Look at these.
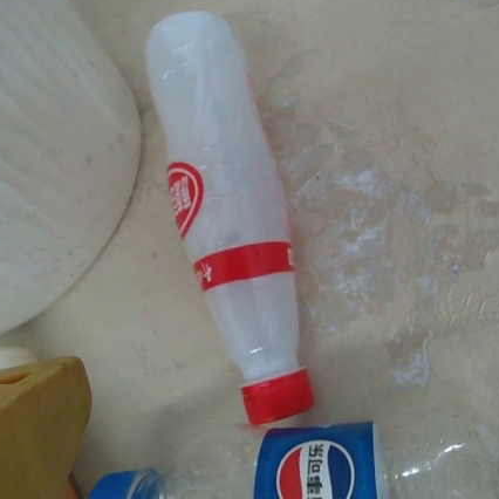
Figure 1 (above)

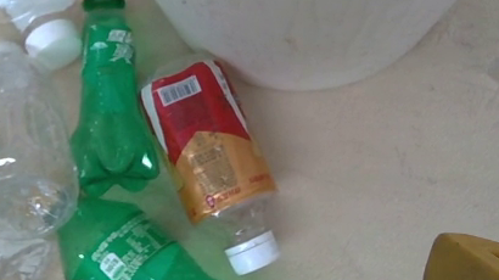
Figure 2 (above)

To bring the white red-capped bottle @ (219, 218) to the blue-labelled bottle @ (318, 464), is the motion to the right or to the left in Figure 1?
right
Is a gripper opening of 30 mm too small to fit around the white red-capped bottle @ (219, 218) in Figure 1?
yes
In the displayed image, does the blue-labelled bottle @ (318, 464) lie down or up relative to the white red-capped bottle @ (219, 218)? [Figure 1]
down
